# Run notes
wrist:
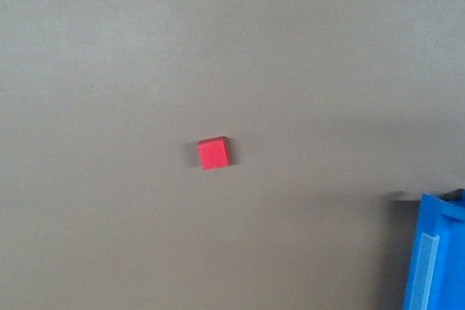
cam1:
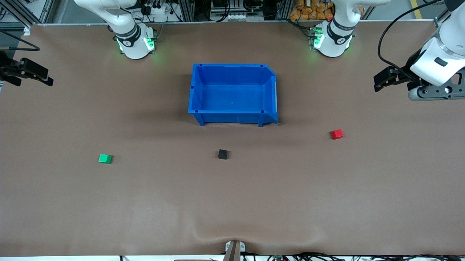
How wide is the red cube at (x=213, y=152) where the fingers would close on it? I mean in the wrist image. 0.039 meters
